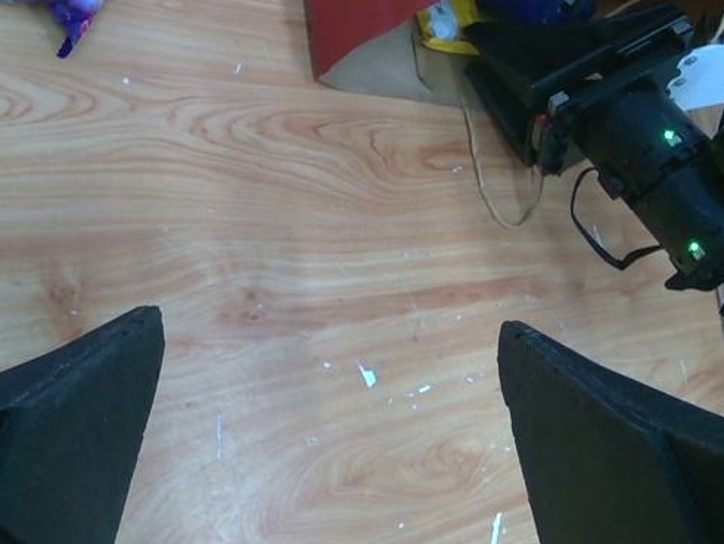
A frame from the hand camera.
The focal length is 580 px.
**Question:** Quick one: depth of the surface at column 314, row 440? In millimetres, please.
**Answer:** 312 mm

**Question:** The surface at column 229, row 217 or the surface at column 614, row 190, which one's closer?
**Answer:** the surface at column 229, row 217

**Question:** Assess if the surface at column 385, row 214 is at a larger distance from the camera than the surface at column 628, row 319. Answer yes or no.
**Answer:** no

**Question:** Where along the depth axis is the surface at column 602, row 432, counting from the camera? In millimetres, please.
**Answer:** 94 mm

**Question:** What depth does the camera see the surface at column 572, row 450 at? In millimetres, please.
**Answer:** 105 mm

**Question:** How far is the surface at column 602, row 432 from the surface at column 229, row 217? In millimetres, please.
**Answer:** 242 mm

